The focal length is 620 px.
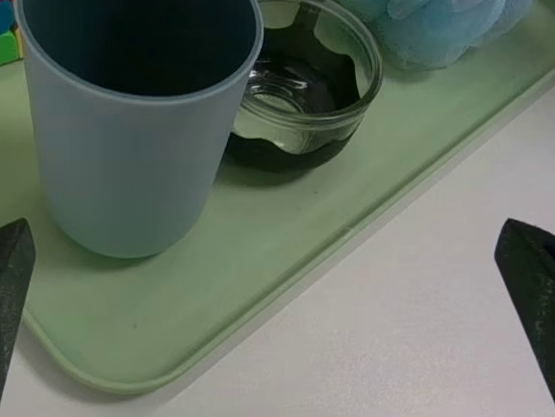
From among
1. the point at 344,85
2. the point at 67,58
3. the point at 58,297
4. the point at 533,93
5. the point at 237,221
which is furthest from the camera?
the point at 533,93

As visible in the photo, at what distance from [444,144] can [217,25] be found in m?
0.167

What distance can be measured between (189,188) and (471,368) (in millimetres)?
149

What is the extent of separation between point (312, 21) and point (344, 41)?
0.061 ft

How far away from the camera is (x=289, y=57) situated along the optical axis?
0.311 metres

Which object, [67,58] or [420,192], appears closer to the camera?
[67,58]

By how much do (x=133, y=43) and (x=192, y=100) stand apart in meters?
0.073

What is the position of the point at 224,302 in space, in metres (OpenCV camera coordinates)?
(-0.022, 0.039, 0.255)

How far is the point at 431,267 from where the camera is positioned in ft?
0.971

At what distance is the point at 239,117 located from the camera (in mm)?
258

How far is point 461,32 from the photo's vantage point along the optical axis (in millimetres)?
328

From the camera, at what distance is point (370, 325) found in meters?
0.271

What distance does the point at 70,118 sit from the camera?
174mm

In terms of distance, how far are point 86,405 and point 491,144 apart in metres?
0.248

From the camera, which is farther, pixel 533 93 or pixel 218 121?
pixel 533 93

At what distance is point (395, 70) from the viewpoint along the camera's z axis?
0.356 meters

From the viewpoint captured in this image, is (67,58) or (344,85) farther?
(344,85)

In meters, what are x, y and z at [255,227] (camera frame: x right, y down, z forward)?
(-0.010, 0.009, 0.278)

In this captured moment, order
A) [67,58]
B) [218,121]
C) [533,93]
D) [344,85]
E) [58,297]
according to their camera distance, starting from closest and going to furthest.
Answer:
[218,121], [67,58], [58,297], [344,85], [533,93]

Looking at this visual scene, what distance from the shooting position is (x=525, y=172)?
344 mm

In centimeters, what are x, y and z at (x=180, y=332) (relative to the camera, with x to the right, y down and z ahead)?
(-3.9, 5.0, 24.3)

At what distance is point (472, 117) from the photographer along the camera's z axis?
0.353 metres

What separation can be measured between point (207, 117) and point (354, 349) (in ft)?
0.427
